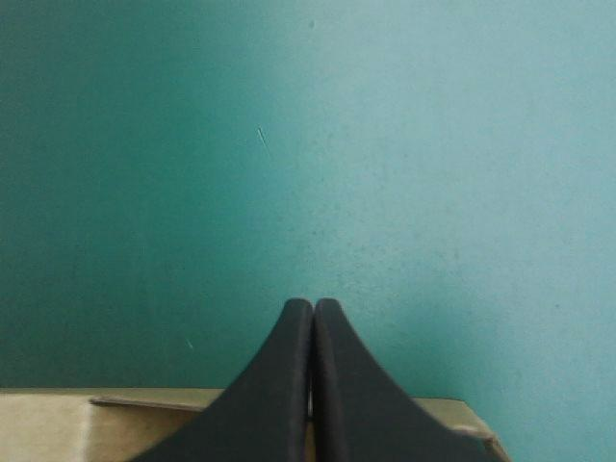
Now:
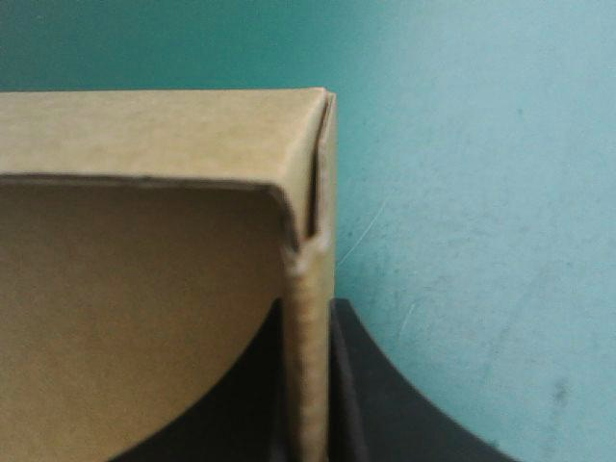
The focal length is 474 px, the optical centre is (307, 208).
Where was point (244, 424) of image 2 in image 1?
on the gripper
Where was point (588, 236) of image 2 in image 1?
[322, 208]
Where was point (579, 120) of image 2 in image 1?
[297, 122]
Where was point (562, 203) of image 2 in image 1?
[300, 190]
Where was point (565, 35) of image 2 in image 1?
[272, 56]
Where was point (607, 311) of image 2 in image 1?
[345, 257]
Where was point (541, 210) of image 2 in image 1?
[288, 200]
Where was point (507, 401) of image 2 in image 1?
hidden
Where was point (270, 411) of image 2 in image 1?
on the gripper
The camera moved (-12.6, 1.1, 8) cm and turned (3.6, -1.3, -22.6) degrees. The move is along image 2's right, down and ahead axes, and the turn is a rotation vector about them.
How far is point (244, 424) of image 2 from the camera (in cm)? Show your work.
In image 1: it moves with the camera, so can't triangulate
Depth by eye ≈ 6.7 cm
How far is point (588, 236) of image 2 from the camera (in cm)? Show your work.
In image 1: (322, 208)
Lens distortion: small
Corrected for the turn = (322, 208) rotated by (-3.6, 1.3, 22.6) degrees = (326, 245)
Disparity in x = 326 - 588 = -262 px
Pixels from centre = 326 - 307 = 19 px
Depth = (focal length · move right - pixels from centre · move ahead) / disparity = (474 · (-12.6) - 19 · 8) / (-262) = (-5972.4 - 152) / (-262) = -6124.4 / (-262) = 23.4 cm
